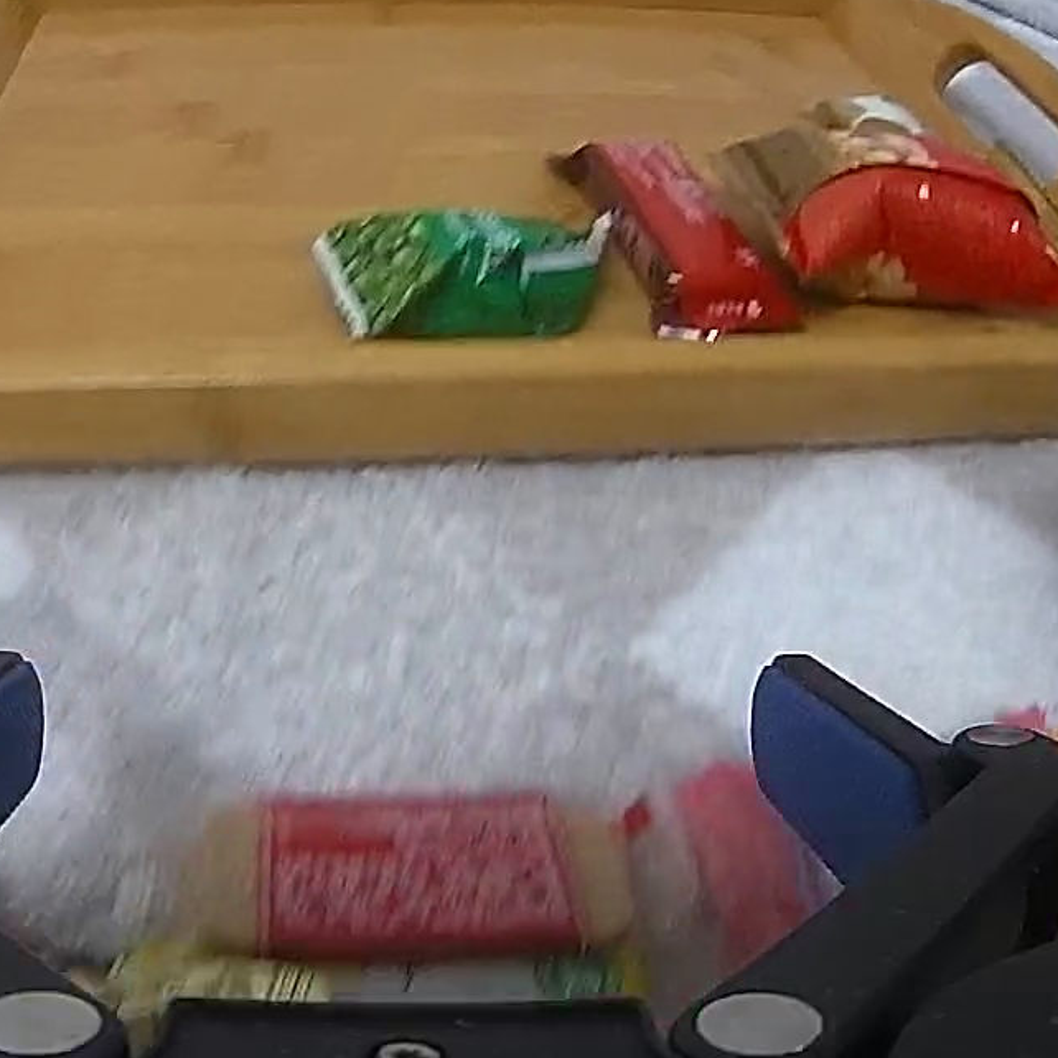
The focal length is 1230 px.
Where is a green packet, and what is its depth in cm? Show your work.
Position in the image: (455, 274)
Opposite edges: (322, 274), (600, 274)
Size in pixels = 600 - 322 = 278 px
Actual size: about 6.3 cm
Depth = focal length * actual size / size in pixels = 1230 * 6.3 / 278 = 27.9 cm
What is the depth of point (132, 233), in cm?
30.7
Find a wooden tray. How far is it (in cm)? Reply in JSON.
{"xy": [414, 411], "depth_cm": 24.1}
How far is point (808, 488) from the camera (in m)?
0.251
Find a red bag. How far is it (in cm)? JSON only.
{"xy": [925, 238], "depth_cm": 26.9}
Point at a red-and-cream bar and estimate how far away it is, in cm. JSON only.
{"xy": [414, 872], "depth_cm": 17.6}
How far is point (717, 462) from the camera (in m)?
0.257
